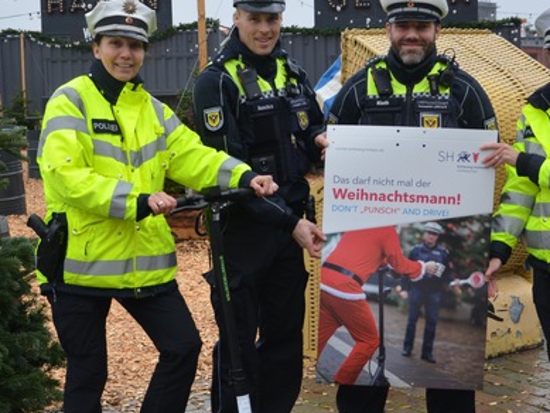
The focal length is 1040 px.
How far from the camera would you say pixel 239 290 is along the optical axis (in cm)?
461

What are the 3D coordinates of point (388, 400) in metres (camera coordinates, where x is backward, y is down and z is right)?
(-6.06, 1.14, 0.66)

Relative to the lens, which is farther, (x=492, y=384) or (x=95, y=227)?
(x=492, y=384)

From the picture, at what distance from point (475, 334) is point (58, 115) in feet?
6.80

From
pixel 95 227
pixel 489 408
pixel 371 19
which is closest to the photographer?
pixel 95 227

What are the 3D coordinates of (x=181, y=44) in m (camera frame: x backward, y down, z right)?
(-26.20, -4.05, -2.34)

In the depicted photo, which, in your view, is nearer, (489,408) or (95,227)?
(95,227)

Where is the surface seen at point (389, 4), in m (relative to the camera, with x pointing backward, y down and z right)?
(-4.69, -0.90, 0.51)

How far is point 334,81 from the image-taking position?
723cm

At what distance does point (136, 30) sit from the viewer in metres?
4.34

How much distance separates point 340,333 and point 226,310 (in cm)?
68

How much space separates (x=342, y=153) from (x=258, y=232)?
514 mm

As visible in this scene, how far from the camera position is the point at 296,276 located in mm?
4787

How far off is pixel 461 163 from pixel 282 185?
805 mm

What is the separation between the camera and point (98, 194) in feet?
13.4

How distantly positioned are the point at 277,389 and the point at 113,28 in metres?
1.80

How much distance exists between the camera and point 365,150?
4.58 metres

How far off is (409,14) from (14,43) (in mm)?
24187

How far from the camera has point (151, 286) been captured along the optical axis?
4.40 metres

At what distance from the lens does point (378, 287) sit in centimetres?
471

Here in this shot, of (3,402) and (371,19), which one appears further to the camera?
(371,19)

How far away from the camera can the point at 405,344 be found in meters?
4.70

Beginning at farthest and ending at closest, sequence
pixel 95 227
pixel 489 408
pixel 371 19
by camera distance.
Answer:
1. pixel 371 19
2. pixel 489 408
3. pixel 95 227
